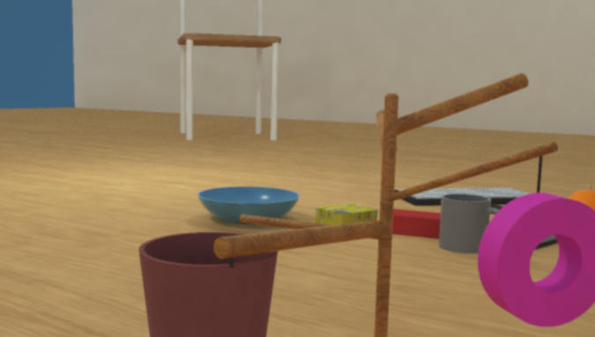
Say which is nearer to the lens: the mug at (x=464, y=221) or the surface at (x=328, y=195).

The mug at (x=464, y=221).

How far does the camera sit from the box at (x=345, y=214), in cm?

110.8 centimeters.

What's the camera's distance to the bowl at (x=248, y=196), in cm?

126.2 centimeters.

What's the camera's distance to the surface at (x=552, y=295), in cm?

34.9 centimeters.

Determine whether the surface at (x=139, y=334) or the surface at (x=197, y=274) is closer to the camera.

The surface at (x=197, y=274).

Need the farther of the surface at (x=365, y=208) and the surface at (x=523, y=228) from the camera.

The surface at (x=365, y=208).

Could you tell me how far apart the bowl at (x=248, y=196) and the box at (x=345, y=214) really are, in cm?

23.6 centimeters.

